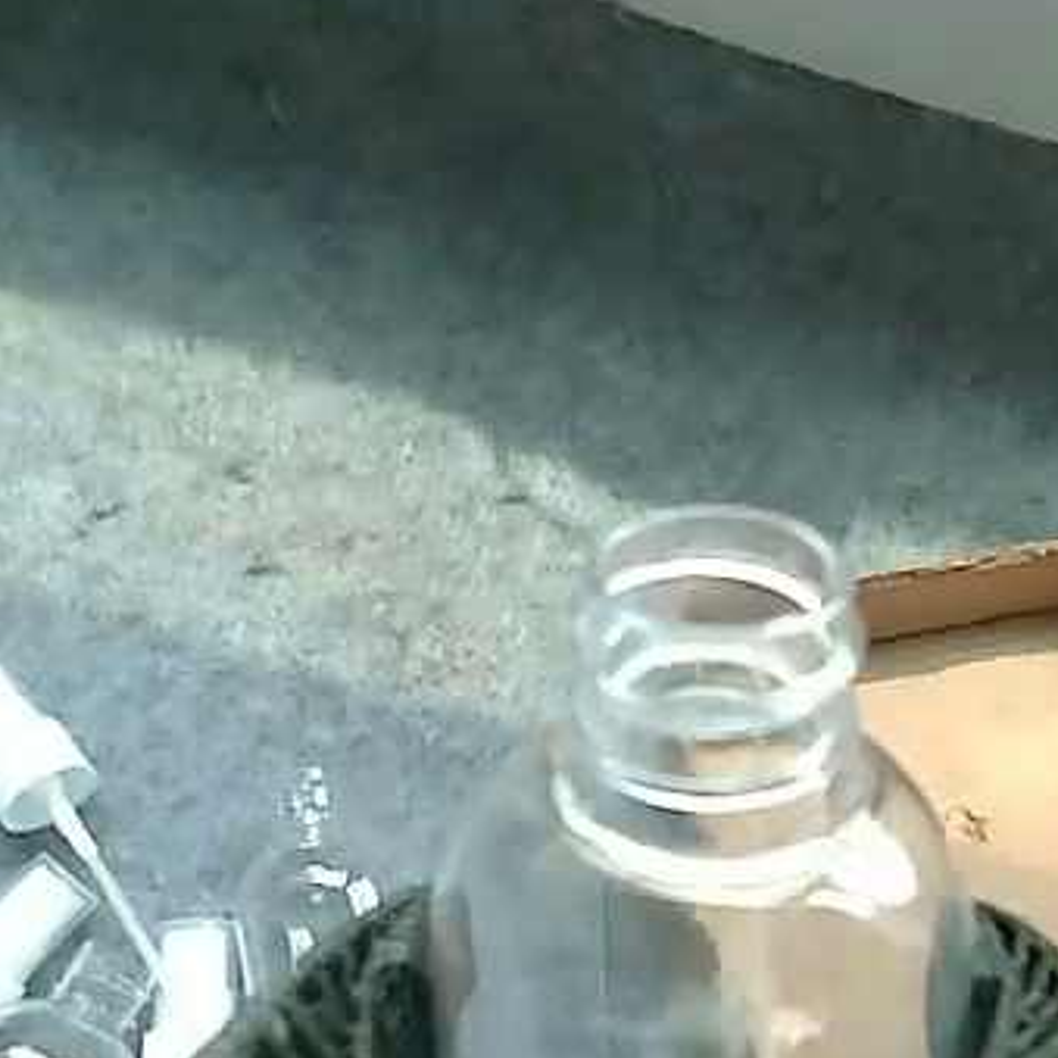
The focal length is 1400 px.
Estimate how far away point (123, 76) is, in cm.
40.3
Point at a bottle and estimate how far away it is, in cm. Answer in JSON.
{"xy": [703, 934], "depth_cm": 10.8}
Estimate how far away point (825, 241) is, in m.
0.437
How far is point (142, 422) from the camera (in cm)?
37.2
